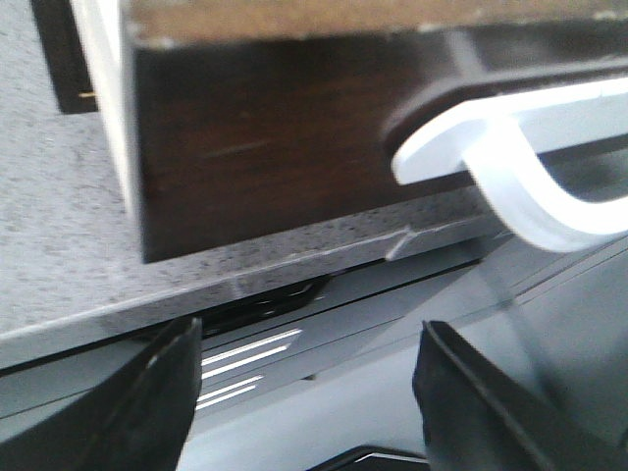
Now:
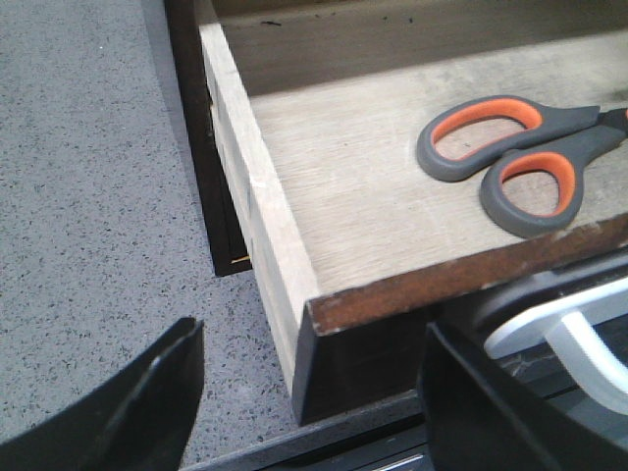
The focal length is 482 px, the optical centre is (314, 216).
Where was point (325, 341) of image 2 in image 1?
[154, 68]
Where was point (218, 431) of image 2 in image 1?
[58, 290]
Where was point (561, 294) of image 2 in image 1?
[497, 94]
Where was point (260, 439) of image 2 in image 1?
[112, 300]
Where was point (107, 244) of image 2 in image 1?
out of view
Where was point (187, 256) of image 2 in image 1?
[25, 84]
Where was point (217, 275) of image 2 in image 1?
[65, 111]
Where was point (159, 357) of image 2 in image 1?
on the gripper
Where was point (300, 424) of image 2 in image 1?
[141, 256]
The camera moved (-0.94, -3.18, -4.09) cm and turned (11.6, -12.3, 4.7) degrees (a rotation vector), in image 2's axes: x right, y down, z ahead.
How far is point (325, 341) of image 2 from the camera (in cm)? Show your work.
Same point in image 1: (154, 68)
Lens distortion: small
With the camera's turn undone = (154, 68) rotated by (-11.6, 12.3, -4.7) degrees = (260, 183)
Shift in y = 183 - 341 = -158 px
Pixels from centre = 183 - 216 = -33 px
Depth = (focal length · move down - pixels from centre · move ahead) / shift = (482 · (-3.18) - (-33) · (-4.09)) / (-158) = (-1532.76 - 134.97) / (-158) = -1667.73 / (-158) = 10.6 cm
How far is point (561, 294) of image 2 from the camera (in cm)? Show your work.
Same point in image 1: (497, 94)
Lens distortion: small
With the camera's turn undone = (497, 94) rotated by (-11.6, 12.3, -4.7) degrees = (611, 167)
Shift in y = 167 - 294 = -127 px
Pixels from centre = 167 - 216 = -49 px
Depth = (focal length · move down - pixels from centre · move ahead) / shift = (482 · (-3.18) - (-49) · (-4.09)) / (-127) = (-1532.76 - 200.41) / (-127) = -1733.17 / (-127) = 13.6 cm
